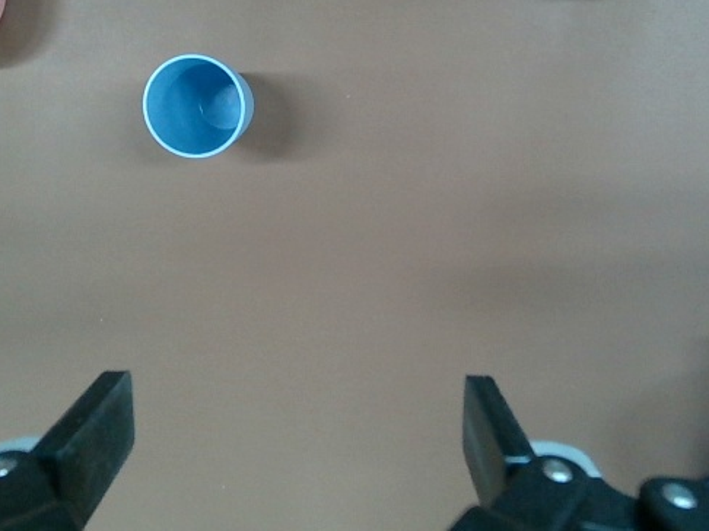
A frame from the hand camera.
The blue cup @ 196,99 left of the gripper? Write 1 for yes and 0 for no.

1

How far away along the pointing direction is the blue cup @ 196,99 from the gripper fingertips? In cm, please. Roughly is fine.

37 centimetres

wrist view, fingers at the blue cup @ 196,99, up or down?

up

